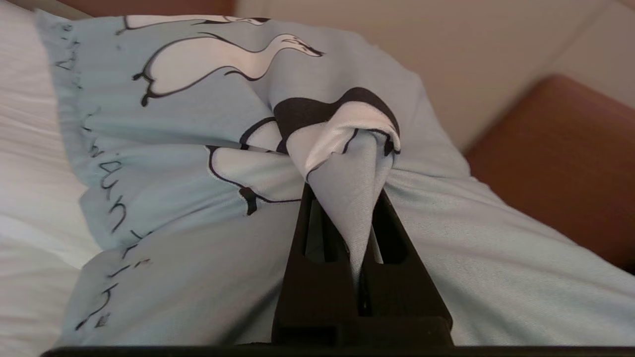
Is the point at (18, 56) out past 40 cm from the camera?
yep
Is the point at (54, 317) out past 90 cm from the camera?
nope
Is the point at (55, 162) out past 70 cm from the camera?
nope
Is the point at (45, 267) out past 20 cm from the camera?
yep
